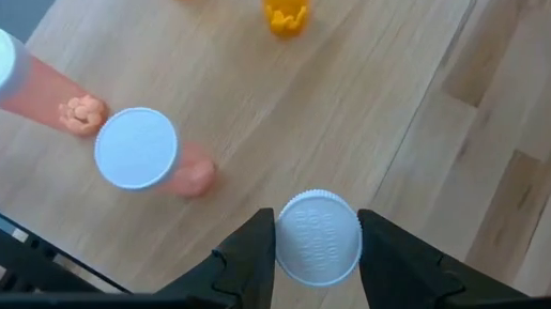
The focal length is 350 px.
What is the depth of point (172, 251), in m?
0.161
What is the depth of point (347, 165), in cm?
16.5
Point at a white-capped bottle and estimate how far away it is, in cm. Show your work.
Position in the image: (318, 237)
Opposite edges: (318, 189), (318, 287)
Size in pixels = 287 − 189 = 98 px
True size ≈ 2.7 cm
Distance from the camera = focal length × true size / size in pixels = 350 × 2.7 / 98 = 9.6 cm
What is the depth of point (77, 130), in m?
0.164
